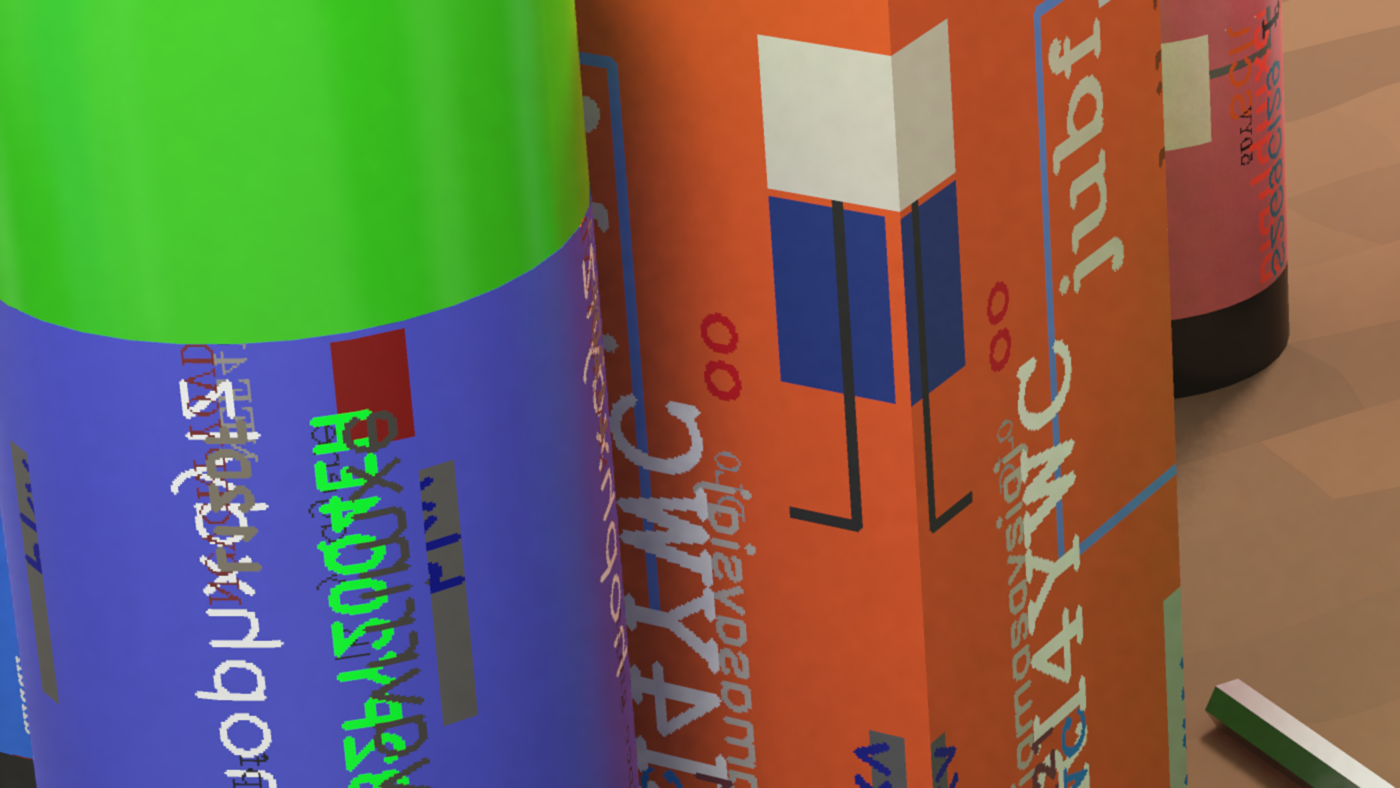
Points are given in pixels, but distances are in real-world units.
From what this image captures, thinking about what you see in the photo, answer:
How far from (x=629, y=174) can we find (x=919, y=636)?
0.07 m

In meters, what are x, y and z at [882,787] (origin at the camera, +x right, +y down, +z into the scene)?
(0.024, 0.051, 0.737)

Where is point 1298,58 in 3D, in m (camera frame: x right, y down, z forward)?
(0.118, -0.066, 1.123)

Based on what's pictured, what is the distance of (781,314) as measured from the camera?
2.348ft

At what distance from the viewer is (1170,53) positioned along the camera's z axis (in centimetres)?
95.6

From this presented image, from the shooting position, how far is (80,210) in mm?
656

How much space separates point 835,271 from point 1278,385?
0.29 metres

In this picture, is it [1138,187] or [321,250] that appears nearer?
[321,250]

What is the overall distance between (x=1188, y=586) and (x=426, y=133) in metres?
0.29

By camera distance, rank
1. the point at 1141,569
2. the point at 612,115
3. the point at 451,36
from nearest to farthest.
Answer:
1. the point at 451,36
2. the point at 612,115
3. the point at 1141,569

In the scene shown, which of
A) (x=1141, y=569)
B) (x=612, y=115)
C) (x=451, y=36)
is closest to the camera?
(x=451, y=36)

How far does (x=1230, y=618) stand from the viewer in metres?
0.91

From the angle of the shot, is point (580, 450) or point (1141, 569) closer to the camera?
point (580, 450)

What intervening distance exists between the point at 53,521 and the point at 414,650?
1.82 inches

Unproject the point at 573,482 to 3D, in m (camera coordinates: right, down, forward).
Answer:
(-0.015, 0.011, 0.688)

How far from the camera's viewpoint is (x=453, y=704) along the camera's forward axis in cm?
68.2

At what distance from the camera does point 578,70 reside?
0.68 m

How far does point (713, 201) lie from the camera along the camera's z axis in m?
0.71

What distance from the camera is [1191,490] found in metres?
0.95

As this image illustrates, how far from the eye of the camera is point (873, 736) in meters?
0.73

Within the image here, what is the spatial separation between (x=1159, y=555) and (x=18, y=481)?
0.566 feet

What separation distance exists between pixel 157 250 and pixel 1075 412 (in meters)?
0.15
